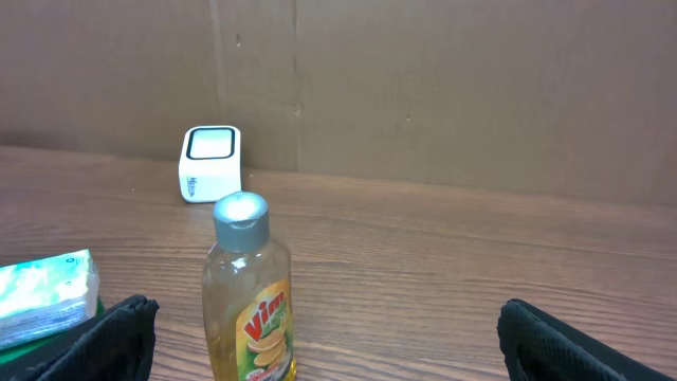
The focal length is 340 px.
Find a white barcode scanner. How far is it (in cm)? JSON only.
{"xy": [209, 180], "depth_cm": 51.4}
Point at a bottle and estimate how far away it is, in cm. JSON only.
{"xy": [245, 276], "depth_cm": 19.7}
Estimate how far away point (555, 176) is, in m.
0.58
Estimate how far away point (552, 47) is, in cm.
50.1
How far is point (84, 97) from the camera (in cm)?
67.2
